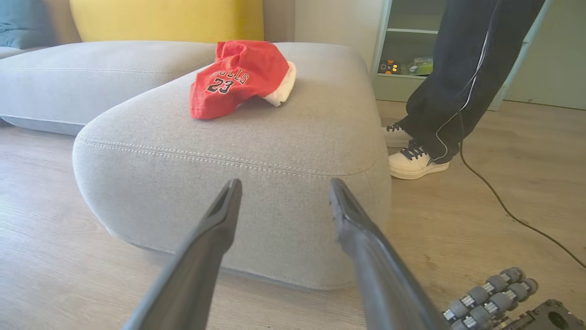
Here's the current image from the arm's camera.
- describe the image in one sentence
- A gripper's two dark fingers point at a rounded grey upholstered seat with a red fabric item on it, while someone in dark trousers stands to the right.
- Checking: how far is the seat at (257,151) from my camera right now?
- 31.6 cm
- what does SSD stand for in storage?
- Solid-state drive
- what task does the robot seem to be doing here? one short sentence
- It looks like it's about to pick up the red item from the couch.
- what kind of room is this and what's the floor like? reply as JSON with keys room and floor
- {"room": "living room", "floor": "light wood-look"}
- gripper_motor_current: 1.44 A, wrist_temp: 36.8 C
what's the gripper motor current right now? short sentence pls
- The gripper motor current is 1.44 A.
